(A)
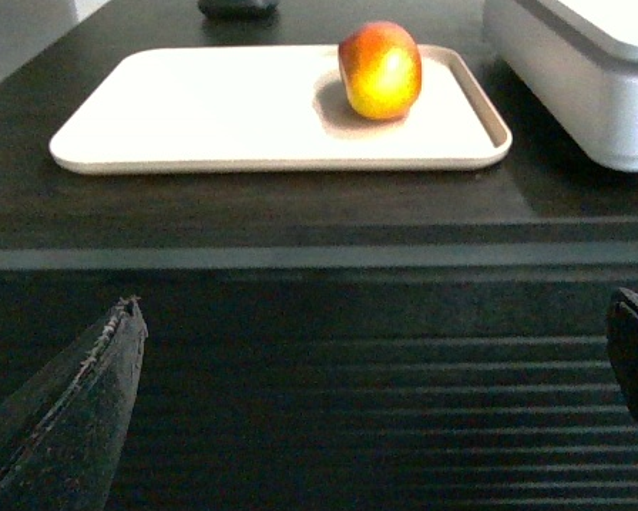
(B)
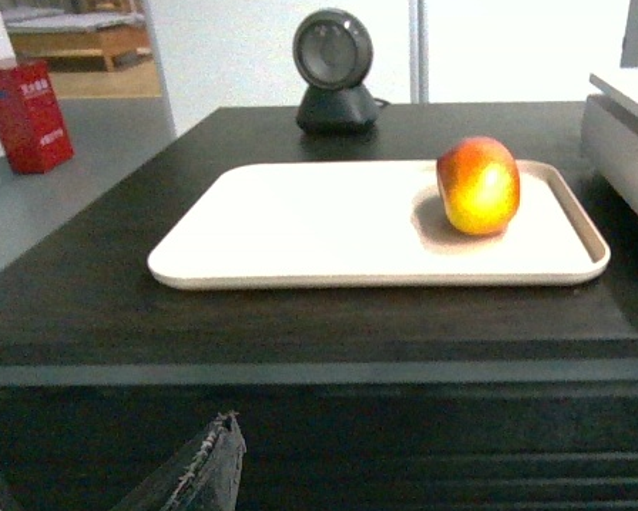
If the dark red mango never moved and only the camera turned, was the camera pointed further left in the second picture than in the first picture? Yes.
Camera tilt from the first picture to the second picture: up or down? Up.
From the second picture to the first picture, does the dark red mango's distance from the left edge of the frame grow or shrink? Shrink.
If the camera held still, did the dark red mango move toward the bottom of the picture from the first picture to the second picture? Yes.
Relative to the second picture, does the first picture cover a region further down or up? Down.
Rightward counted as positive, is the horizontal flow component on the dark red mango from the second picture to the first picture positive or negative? Negative.
